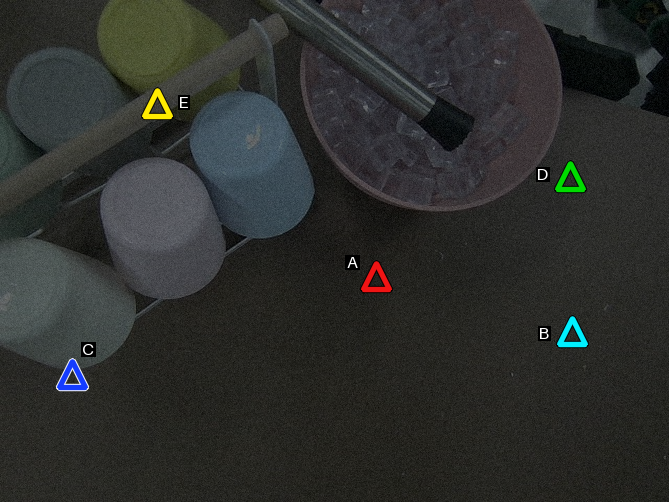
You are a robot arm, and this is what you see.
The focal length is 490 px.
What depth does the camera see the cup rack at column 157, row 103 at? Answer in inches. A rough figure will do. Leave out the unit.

10

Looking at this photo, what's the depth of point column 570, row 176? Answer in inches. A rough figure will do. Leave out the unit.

18

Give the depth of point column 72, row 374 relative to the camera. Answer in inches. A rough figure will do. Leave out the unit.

16

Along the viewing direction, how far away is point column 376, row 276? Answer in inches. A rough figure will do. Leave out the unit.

17

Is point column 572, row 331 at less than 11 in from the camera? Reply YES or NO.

NO

